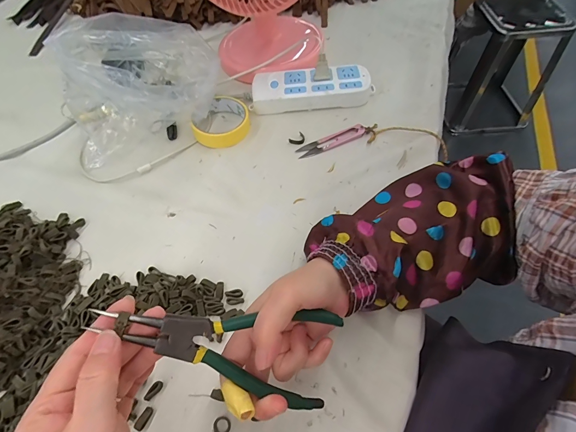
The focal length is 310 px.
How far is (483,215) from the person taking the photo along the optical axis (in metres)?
0.298

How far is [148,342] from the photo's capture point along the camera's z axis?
20.7 cm

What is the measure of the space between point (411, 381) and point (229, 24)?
2.366 ft

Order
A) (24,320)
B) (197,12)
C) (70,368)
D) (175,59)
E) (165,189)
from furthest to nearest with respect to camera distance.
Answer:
(197,12) → (175,59) → (165,189) → (24,320) → (70,368)

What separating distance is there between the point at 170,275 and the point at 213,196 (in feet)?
0.377

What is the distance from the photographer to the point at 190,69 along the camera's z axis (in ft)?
1.550

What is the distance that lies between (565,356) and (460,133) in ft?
4.755

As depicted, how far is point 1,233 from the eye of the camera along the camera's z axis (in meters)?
0.371

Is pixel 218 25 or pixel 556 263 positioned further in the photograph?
pixel 218 25

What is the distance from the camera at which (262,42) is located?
58.5 centimetres

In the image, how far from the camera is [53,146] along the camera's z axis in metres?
0.474

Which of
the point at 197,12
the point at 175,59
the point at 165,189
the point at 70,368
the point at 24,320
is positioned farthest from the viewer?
the point at 197,12

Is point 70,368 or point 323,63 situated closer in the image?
point 70,368

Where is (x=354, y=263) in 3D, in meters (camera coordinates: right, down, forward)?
(0.056, 0.040, 0.265)

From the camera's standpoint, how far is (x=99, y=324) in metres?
0.202

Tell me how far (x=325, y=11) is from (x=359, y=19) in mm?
80

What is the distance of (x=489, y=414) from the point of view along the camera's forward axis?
0.238 meters

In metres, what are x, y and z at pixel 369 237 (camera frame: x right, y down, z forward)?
(0.070, 0.019, 0.270)

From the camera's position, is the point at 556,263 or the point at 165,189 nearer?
the point at 556,263

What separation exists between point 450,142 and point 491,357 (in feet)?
4.677

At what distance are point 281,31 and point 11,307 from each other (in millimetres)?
574

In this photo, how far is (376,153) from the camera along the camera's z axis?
434mm

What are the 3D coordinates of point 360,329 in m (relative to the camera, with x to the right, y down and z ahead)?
(0.072, 0.111, 0.309)
